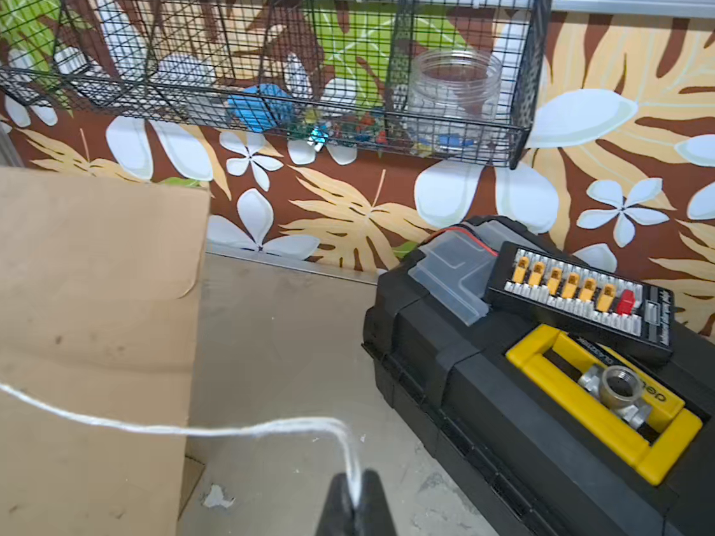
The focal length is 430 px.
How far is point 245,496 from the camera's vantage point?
45.5cm

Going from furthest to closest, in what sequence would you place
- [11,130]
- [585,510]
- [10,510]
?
[11,130], [585,510], [10,510]

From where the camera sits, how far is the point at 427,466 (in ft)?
1.562

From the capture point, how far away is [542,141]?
0.507m

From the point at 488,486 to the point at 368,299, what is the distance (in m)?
0.322

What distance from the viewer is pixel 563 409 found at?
12.76 inches

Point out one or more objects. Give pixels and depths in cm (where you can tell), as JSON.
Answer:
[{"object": "toolbox", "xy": [470, 402], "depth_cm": 36.5}, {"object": "string", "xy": [74, 415]}]

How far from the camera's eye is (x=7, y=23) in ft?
1.920

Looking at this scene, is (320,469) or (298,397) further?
(298,397)

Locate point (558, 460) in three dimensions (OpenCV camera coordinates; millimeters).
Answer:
(140, 126, 308)

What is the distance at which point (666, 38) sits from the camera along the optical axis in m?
0.413

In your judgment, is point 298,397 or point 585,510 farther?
point 298,397

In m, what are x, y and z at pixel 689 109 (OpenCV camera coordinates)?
(0.345, -0.155, 0.447)

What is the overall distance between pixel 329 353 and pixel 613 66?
1.468 ft

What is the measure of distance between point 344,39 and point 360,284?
12.86 inches

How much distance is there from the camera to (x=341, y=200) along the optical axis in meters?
0.640

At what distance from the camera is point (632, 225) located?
1.785ft

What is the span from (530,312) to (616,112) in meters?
0.252
